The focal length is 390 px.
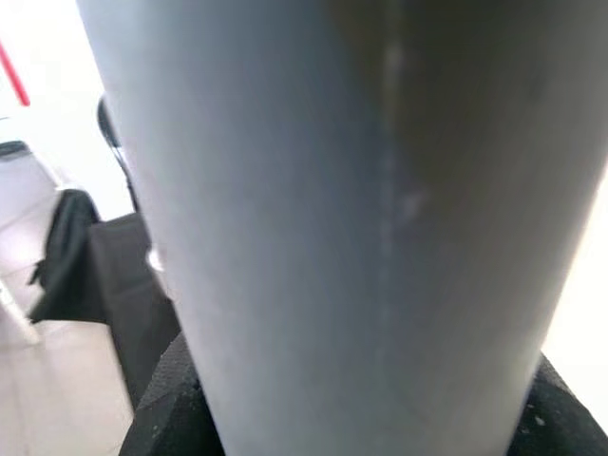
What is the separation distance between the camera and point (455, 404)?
5.8 cm

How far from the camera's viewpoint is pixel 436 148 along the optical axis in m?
0.043

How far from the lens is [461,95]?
0.135 feet

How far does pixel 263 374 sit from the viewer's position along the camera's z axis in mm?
58

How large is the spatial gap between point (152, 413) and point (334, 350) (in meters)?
0.031

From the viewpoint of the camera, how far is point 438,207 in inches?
1.77

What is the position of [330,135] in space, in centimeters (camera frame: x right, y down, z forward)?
(0.3, -1.0, 4.3)

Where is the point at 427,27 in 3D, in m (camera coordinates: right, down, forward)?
(0.012, -0.020, 0.039)

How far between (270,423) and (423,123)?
51mm

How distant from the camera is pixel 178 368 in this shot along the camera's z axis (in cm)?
6.6

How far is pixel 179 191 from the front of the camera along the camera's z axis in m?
0.050

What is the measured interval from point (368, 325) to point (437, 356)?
1.1 cm

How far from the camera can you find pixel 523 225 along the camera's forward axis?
0.157 feet

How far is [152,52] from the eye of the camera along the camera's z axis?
0.042 metres

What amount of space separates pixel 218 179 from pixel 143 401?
0.042 metres

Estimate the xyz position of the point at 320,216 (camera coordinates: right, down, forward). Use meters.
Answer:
(0.002, -0.001, 0.046)
